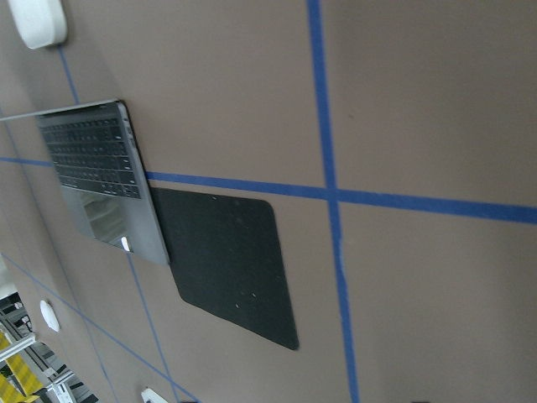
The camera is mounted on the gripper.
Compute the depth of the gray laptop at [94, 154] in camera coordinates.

51.8 centimeters.

